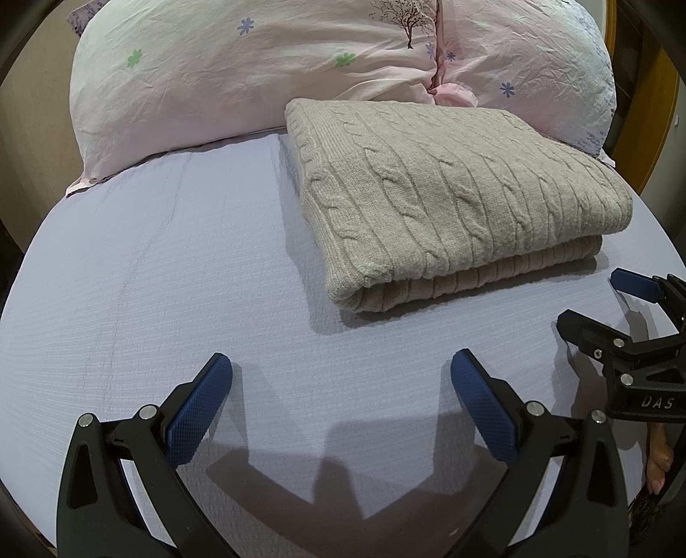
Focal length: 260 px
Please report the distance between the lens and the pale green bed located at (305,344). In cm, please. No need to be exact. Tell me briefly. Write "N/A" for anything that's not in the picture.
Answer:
N/A
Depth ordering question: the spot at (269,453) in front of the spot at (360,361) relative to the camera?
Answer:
yep
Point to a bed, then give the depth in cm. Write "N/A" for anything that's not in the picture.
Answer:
(150,266), 13 cm
